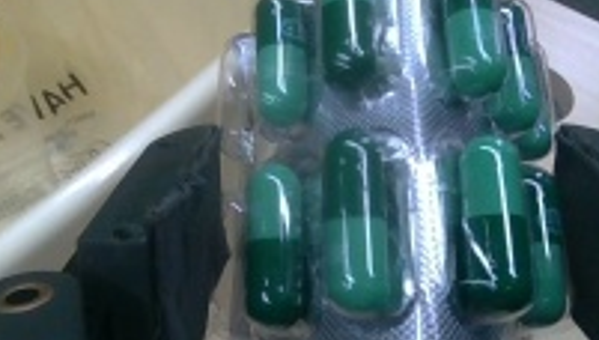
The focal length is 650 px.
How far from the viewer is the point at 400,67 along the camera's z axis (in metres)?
0.090

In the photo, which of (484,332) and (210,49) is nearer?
(484,332)

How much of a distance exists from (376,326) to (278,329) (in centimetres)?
1.2

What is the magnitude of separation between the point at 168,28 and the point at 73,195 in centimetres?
11.8

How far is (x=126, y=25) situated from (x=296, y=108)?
0.630ft

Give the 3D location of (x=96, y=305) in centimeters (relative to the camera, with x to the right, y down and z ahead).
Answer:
(-2.1, 1.4, 7.0)

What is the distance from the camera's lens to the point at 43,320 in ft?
0.203

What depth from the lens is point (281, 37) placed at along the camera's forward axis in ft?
0.306

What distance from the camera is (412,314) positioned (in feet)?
0.260

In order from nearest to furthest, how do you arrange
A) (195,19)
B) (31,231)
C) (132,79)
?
(31,231) < (195,19) < (132,79)

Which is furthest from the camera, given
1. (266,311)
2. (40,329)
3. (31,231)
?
(31,231)

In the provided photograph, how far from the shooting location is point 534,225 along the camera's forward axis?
0.088 metres

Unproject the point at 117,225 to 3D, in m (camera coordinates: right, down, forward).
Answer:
(-0.020, 0.006, 0.071)

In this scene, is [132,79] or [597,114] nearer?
[132,79]

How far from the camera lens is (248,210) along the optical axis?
8.6cm

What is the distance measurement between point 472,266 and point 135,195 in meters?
0.041

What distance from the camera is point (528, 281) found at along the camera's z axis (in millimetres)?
78

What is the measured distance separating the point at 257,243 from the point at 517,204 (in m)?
0.033

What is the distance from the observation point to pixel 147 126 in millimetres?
148

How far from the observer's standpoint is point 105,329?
0.071 m

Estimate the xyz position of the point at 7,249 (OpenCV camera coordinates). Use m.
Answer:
(-0.058, 0.015, 0.131)

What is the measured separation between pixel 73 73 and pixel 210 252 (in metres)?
0.251
